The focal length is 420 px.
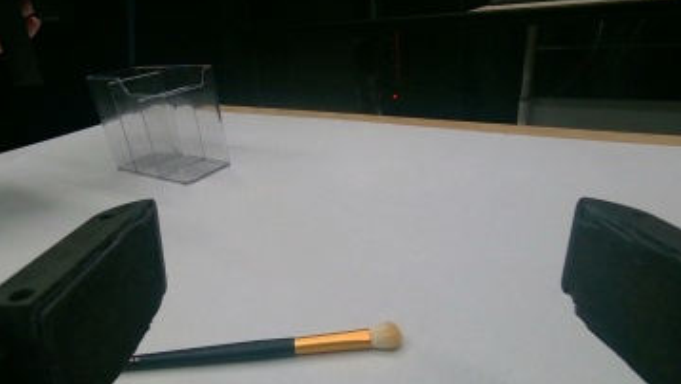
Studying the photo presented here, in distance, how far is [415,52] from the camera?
205.5 cm

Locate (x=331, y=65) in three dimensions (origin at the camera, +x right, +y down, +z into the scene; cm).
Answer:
(-3.6, -51.5, 167.4)

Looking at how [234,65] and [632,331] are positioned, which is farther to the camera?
[234,65]

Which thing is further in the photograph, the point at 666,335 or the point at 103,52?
the point at 103,52

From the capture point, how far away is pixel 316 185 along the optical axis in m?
0.362

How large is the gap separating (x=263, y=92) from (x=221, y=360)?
5.439 feet

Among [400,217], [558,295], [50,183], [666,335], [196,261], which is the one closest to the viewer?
[666,335]

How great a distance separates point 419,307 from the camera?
21.2cm

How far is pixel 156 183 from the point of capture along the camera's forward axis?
0.397 metres

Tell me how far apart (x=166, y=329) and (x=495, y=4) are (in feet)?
5.169

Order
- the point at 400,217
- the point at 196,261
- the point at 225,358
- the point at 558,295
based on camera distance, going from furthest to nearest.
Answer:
the point at 400,217, the point at 196,261, the point at 558,295, the point at 225,358

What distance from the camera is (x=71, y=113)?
3.721ft

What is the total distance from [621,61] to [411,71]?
0.877m

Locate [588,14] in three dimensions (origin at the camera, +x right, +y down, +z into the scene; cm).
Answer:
(58.2, -41.8, 98.0)

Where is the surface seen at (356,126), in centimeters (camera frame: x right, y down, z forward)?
(2.0, -8.3, 52.0)

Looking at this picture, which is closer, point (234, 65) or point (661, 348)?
point (661, 348)

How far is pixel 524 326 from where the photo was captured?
0.636ft

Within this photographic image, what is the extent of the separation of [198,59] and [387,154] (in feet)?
4.471

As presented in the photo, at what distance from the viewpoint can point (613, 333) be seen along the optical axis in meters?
0.076

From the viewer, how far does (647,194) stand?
29.5 cm

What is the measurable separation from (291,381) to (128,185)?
0.306m

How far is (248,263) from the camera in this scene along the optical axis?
10.20 inches
